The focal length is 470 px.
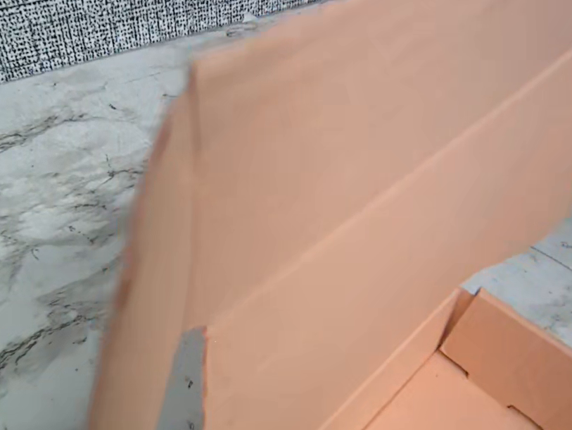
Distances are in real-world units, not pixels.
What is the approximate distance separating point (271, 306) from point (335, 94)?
0.034m

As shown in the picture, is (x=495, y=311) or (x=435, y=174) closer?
(x=435, y=174)

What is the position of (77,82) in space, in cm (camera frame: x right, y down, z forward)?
(-16.4, -9.7, 36.0)

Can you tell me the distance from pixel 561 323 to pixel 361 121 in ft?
0.802

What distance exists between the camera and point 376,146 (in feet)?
0.246

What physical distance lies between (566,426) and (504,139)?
14.5 centimetres

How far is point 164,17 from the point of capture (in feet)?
1.473

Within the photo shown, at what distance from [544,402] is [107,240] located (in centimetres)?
21.9

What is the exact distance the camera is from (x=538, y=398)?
21.3 centimetres

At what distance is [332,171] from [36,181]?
266mm

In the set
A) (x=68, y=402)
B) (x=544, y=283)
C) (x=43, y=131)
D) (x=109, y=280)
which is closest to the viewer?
(x=68, y=402)

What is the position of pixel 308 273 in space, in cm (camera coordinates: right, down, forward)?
(0.3, 1.0, 8.3)

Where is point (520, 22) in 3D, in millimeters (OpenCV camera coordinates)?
(37, -29, 88)

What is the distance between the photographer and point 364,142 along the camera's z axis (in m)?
0.072

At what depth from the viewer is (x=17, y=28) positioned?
37.2 centimetres

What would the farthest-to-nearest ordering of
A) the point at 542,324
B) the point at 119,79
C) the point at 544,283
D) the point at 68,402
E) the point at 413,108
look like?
the point at 119,79 > the point at 544,283 > the point at 542,324 > the point at 68,402 > the point at 413,108

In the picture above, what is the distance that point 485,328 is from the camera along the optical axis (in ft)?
0.713

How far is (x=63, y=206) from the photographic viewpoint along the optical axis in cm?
26.8

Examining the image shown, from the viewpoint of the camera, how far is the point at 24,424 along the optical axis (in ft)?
0.590

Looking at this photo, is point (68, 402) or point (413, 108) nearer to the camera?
point (413, 108)

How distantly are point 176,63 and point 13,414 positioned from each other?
293 millimetres

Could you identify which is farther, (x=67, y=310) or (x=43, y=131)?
(x=43, y=131)

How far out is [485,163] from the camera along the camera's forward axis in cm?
12.3
